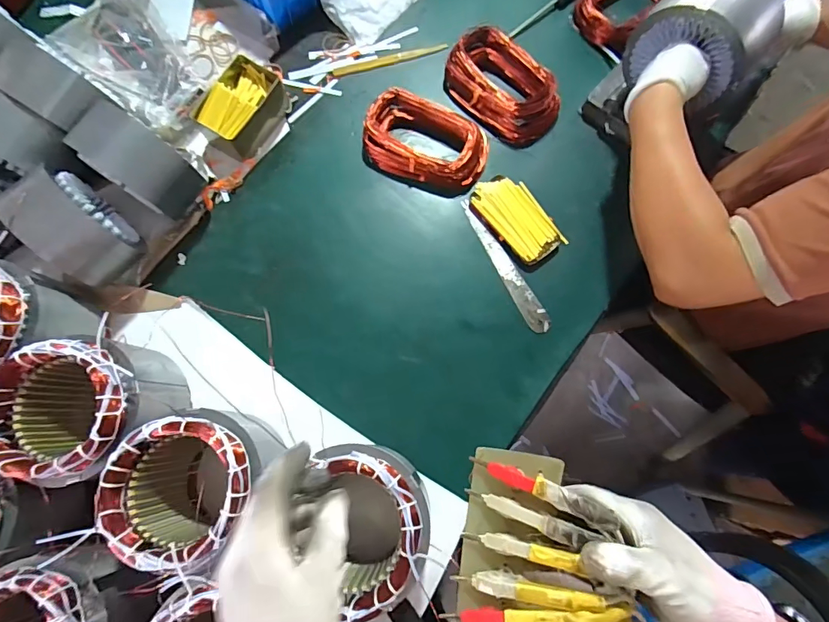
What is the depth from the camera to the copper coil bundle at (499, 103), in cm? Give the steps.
Edges: (453, 46), (552, 126)
Real size parallel to the image plane ≈ 20.5 cm
Size in pixels = √((552 − 453)² + (126 − 46)²) = 127 px
Focal length ≈ 430 px
Depth = focal length × real size / size in pixels = 430 × 20.5 / 127 = 69.4 cm
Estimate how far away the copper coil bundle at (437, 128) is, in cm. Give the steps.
Edges: (364, 119), (484, 169)
Real size parallel to the image plane ≈ 20.0 cm
Size in pixels = √((484 − 364)² + (169 − 119)²) = 130 px
Depth = focal length × real size / size in pixels = 430 × 20.0 / 130 = 66.2 cm
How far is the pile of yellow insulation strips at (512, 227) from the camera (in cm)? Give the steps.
Edges: (481, 182), (542, 260)
Real size parallel to the image plane ≈ 14.9 cm
Size in pixels = √((542 − 481)² + (260 − 182)²) = 99 px
Depth = focal length × real size / size in pixels = 430 × 14.9 / 99 = 64.7 cm
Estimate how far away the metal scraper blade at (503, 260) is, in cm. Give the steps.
Edges: (462, 205), (546, 332)
Real size parallel to the image plane ≈ 22.6 cm
Size in pixels = √((546 − 462)² + (332 − 205)²) = 152 px
Depth = focal length × real size / size in pixels = 430 × 22.6 / 152 = 63.9 cm
